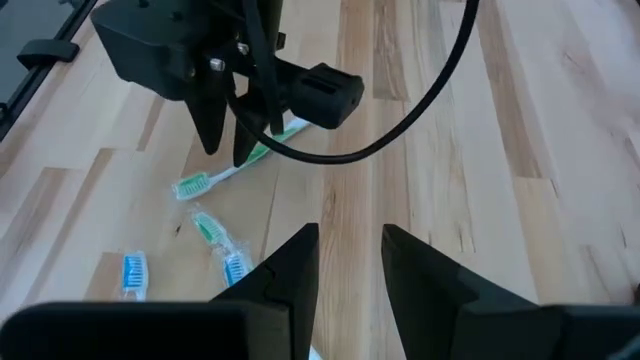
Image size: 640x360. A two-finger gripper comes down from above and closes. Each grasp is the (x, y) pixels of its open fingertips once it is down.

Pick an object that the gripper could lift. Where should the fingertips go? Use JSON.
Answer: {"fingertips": [[215, 276], [258, 255]]}

